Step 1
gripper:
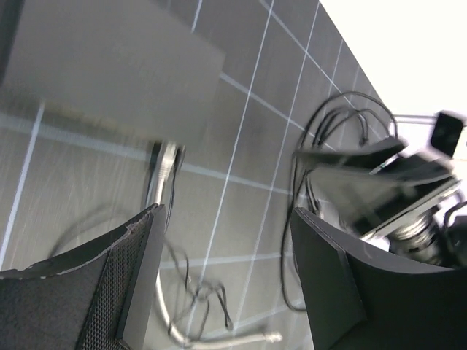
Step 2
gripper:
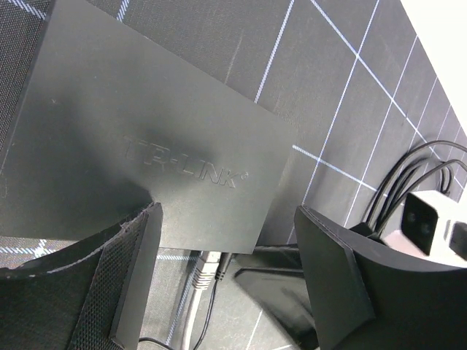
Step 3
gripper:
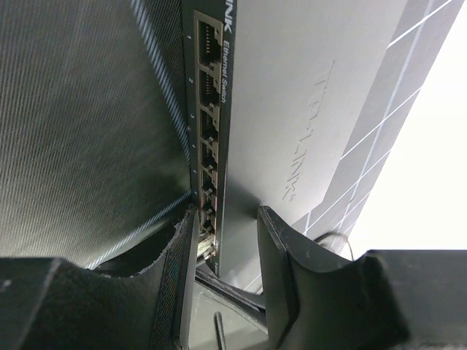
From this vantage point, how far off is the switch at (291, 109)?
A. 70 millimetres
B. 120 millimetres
B
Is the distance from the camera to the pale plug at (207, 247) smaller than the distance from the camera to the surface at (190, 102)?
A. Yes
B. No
B
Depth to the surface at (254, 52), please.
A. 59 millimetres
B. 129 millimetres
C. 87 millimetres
C
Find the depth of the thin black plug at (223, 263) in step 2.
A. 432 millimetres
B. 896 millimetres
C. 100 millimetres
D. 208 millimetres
D
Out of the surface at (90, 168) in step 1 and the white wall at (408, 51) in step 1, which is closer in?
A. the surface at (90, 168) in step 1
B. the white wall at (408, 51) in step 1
A
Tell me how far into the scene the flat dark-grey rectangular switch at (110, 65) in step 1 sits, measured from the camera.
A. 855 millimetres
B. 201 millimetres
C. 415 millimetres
B
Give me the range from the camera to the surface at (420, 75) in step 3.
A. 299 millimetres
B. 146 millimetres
A
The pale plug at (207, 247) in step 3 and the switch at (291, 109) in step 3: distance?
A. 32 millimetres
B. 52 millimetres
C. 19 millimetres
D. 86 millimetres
D
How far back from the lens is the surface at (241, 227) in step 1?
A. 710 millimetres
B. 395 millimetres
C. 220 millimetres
B
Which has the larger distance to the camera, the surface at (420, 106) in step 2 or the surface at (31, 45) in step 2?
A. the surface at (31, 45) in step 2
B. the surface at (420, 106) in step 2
B
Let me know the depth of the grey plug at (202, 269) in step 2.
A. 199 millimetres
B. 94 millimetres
A
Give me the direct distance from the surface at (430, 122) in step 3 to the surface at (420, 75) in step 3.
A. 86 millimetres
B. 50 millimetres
A
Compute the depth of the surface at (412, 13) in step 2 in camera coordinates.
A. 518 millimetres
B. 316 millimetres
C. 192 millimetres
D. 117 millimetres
B
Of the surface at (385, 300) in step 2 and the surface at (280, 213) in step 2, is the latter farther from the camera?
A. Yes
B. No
A
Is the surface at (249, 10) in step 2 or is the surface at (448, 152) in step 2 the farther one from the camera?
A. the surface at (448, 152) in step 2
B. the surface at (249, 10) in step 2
A
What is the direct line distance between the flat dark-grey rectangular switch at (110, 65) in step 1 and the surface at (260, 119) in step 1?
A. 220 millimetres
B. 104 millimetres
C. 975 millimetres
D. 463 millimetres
A
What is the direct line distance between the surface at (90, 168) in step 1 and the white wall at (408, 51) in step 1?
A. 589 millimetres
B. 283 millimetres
A
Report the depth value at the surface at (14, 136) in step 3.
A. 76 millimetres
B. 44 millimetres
A
